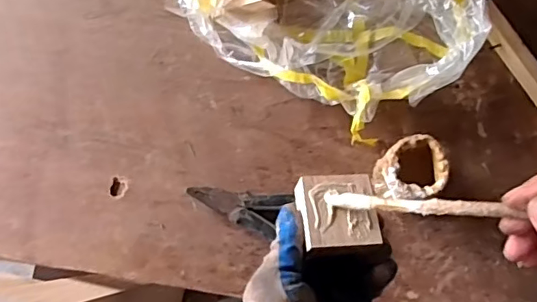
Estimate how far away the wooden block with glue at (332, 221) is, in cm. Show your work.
Endpoints: (299, 212), (377, 212)
Real size ≈ 6.6 cm
Size in the image = 377 - 299 = 78 px
Focal length ≈ 520 px
Depth = focal length * real size / size in the image = 520 * 6.6 / 78 = 44.0 cm
